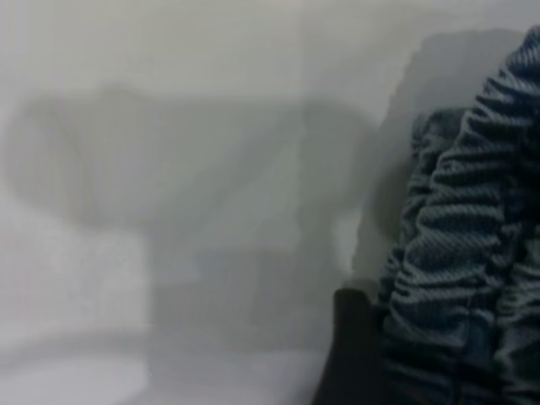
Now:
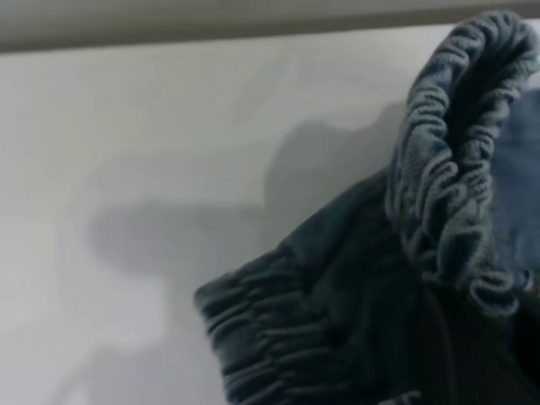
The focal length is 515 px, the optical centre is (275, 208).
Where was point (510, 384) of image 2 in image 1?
on the gripper
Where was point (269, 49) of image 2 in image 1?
out of view
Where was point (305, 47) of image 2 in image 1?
out of view
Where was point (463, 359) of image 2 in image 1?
on the gripper
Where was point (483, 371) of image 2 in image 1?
on the gripper
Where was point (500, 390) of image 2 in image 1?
on the gripper
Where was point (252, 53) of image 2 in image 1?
out of view
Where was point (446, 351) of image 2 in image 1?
on the gripper
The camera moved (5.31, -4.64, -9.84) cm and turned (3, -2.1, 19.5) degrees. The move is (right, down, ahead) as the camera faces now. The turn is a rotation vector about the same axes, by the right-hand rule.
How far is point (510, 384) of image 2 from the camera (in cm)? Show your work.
Same point in image 1: it moves with the camera, so can't triangulate
Depth by eye ≈ 8.8 cm
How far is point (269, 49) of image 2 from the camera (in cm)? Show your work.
Same point in image 1: out of view, so can't triangulate
Depth by eye ≈ 26.5 cm
